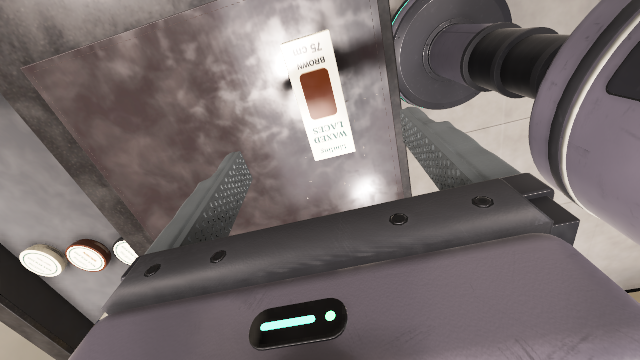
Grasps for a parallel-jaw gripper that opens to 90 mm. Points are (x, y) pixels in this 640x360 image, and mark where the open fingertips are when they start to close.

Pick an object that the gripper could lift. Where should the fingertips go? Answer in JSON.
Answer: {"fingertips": [[291, 105], [351, 89]]}

